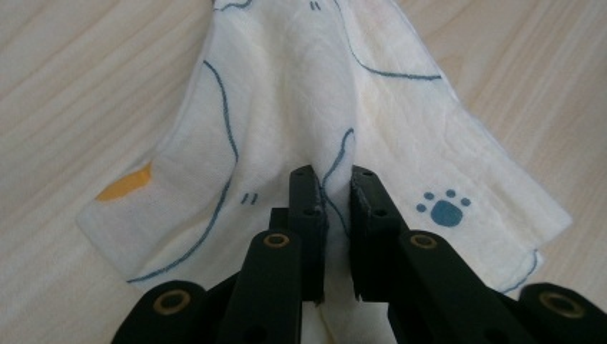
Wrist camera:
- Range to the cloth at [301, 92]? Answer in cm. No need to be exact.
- Looks like 8 cm.
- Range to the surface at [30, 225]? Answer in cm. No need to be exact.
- Looks like 10 cm.
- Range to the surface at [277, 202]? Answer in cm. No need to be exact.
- Looks like 9 cm.
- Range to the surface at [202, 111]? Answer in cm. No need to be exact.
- Looks like 9 cm.
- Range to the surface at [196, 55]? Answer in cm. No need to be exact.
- Looks like 12 cm.
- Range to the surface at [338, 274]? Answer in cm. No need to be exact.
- Looks like 8 cm.
